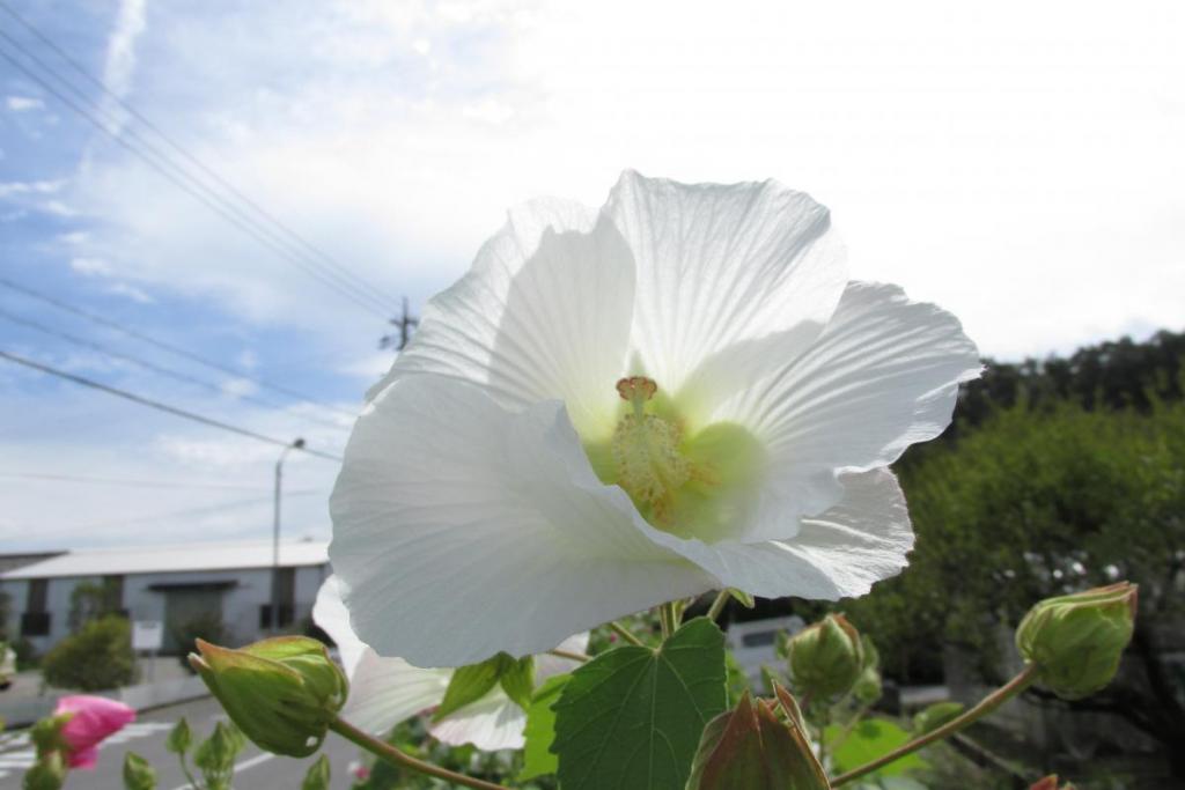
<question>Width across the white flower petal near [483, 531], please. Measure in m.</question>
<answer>0.06 meters</answer>
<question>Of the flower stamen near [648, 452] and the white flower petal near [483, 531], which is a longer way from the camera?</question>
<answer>the flower stamen</answer>
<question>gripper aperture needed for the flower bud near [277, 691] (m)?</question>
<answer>0.02 meters</answer>
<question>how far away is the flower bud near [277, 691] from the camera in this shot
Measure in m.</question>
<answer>0.26 meters</answer>
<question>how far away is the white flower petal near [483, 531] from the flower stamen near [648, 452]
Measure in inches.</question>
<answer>2 inches</answer>
